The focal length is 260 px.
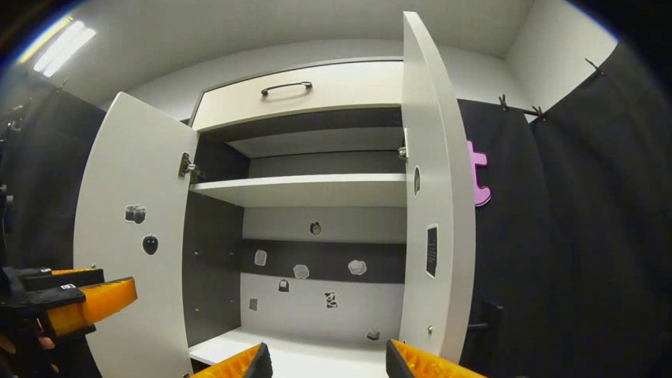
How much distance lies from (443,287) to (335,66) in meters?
0.57

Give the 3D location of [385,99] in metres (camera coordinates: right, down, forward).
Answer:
(0.100, -0.207, 0.469)

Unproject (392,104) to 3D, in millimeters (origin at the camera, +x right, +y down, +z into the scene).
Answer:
(111, -193, 465)

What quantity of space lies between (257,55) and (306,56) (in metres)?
0.40

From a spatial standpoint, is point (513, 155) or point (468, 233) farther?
point (513, 155)

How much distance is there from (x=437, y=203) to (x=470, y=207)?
0.04 m

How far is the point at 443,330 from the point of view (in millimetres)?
111

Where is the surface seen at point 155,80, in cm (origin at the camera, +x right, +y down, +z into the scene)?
(-153.2, -118.9, 159.0)

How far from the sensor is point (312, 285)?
0.69 meters

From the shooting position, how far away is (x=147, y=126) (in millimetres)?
401

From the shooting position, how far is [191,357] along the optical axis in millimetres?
420

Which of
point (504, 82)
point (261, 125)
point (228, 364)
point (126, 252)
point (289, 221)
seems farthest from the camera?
point (504, 82)

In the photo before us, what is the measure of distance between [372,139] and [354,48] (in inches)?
53.64

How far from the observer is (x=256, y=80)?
1.871 feet

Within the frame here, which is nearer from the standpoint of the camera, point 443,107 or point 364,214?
point 443,107

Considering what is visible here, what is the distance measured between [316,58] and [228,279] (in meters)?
1.65

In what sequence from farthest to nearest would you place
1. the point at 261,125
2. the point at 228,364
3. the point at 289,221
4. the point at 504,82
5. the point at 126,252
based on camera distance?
the point at 504,82 > the point at 289,221 > the point at 261,125 > the point at 126,252 > the point at 228,364

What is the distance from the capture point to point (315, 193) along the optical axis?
1.798ft

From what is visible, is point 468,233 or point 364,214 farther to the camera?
point 364,214

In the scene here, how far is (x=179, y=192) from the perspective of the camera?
0.50 metres

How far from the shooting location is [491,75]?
1.32 metres

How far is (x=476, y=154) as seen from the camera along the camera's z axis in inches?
33.30

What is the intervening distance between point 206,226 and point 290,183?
314 millimetres
